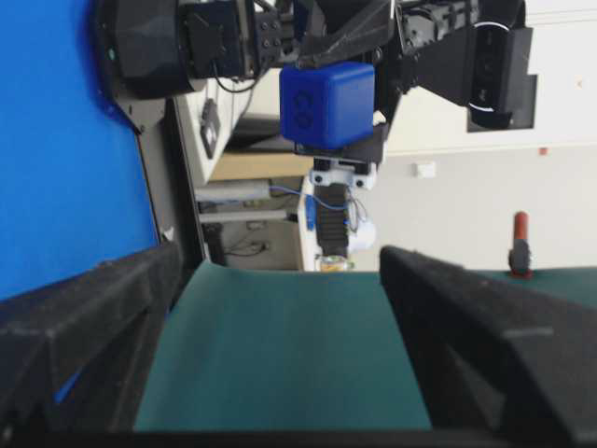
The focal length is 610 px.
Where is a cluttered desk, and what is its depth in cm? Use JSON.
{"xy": [246, 167], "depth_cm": 249.3}
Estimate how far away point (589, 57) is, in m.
2.463
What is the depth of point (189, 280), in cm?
94.3
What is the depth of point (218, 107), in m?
1.287
